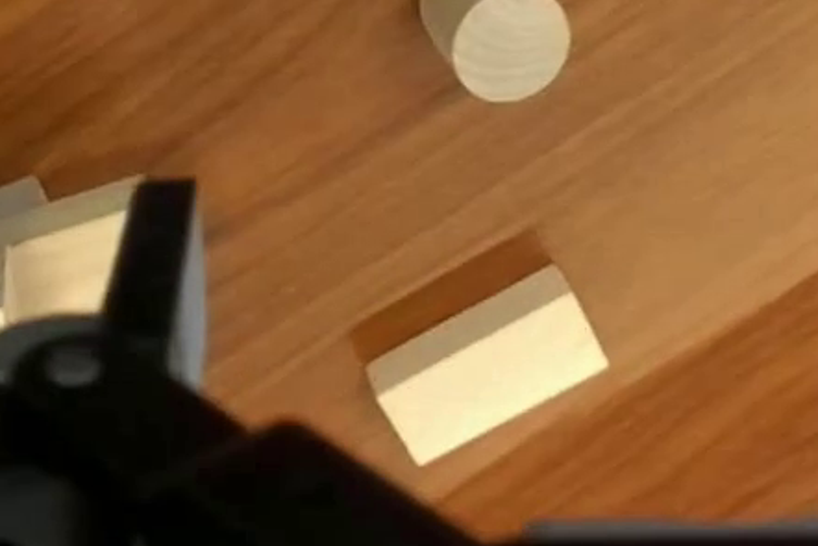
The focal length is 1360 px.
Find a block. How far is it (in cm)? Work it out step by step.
Pixel: (504, 354)
Edge pixels: (388, 418), (584, 313)
Size in the image = √((584 − 388)² + (418 − 313)²) = 222 px
Real size ≈ 6.0 cm
Depth = focal length × real size ÷ size in the image = 1360 × 6.0 ÷ 222 = 36.8 cm
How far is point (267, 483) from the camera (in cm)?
9.1
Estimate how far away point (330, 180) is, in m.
0.351
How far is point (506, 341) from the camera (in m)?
0.365
